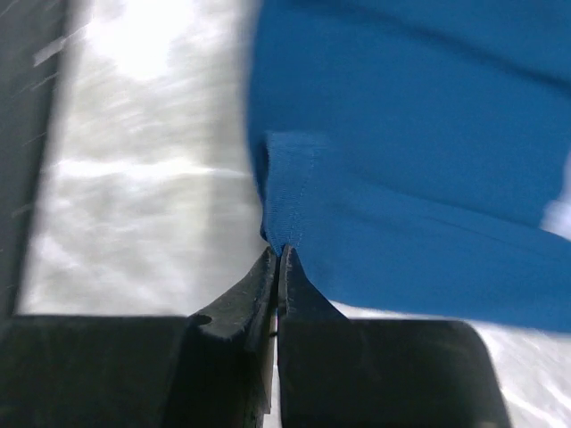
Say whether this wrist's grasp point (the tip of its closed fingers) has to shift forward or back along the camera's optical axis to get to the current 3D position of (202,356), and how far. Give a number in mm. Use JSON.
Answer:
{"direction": "back", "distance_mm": 109}

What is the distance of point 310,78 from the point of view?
0.19 m

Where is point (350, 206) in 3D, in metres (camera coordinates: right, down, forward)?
(0.034, -0.004, 0.210)

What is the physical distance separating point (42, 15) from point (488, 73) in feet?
0.80

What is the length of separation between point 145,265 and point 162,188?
0.147 feet

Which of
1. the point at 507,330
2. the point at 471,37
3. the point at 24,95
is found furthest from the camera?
the point at 507,330

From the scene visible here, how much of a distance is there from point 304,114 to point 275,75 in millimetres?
26

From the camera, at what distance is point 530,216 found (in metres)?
0.24

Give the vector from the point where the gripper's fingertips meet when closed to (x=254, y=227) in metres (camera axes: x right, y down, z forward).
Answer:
(-0.017, -0.009, 0.056)

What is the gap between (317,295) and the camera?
93 mm

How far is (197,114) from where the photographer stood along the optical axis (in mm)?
185

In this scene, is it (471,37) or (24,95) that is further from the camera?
(471,37)

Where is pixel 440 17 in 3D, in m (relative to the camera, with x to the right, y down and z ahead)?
(0.084, -0.111, 0.198)

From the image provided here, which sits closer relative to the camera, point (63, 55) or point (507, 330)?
point (63, 55)

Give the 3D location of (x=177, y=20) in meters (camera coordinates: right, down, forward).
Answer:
(-0.057, -0.096, 0.173)

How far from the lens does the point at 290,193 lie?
196 millimetres

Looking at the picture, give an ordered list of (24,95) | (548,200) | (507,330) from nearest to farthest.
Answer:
(24,95), (548,200), (507,330)

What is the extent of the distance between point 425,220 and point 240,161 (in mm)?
121

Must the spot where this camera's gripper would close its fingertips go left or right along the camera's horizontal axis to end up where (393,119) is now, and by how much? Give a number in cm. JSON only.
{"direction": "right", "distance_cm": 6.5}

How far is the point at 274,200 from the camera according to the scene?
192 millimetres

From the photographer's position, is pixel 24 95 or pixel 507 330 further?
pixel 507 330

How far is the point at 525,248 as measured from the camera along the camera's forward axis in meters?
0.25

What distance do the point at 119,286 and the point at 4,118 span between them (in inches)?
3.92

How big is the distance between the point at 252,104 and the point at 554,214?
0.743 feet

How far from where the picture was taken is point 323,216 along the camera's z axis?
0.21 m

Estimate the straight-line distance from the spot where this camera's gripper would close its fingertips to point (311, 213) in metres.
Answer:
0.06

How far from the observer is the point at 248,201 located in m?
0.20
